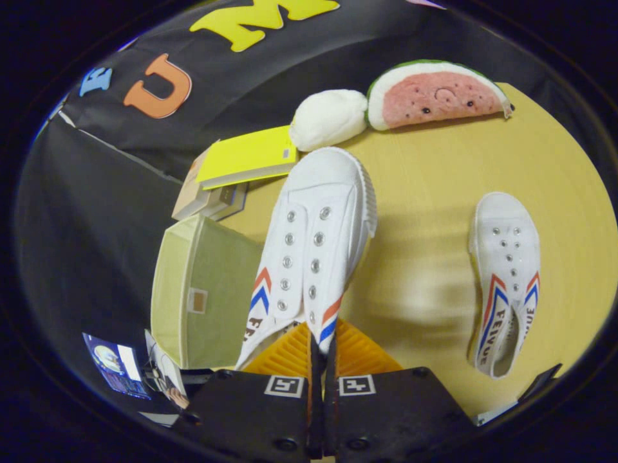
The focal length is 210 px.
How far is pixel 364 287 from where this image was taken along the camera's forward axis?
0.865ft

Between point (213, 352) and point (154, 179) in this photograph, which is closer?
point (213, 352)

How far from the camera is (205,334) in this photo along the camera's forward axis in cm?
23.9

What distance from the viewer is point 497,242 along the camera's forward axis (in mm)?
153

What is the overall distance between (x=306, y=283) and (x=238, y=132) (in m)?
0.757

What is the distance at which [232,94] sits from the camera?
496mm

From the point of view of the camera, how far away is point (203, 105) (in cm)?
52.1

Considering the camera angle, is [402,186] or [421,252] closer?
[421,252]

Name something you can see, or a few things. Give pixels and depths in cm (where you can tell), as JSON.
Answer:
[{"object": "storage box", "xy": [199, 292], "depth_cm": 25.4}, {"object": "yellow book", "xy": [247, 156], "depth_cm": 45.7}, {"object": "wooden tabletop", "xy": [433, 192], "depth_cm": 26.4}, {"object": "white canvas lace-less shoe", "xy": [313, 251]}]

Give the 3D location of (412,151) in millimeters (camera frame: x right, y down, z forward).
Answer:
(183, -167, 312)

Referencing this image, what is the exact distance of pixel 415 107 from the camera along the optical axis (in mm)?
253

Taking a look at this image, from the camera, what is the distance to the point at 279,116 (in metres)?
0.598

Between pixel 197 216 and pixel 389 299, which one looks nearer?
pixel 389 299

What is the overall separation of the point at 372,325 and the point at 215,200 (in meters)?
0.456

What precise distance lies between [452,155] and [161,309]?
65.8 centimetres

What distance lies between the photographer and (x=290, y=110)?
1.877 feet

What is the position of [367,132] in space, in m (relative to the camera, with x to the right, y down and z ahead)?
(0.121, -0.243, 0.382)

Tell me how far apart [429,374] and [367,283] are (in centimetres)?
21.3
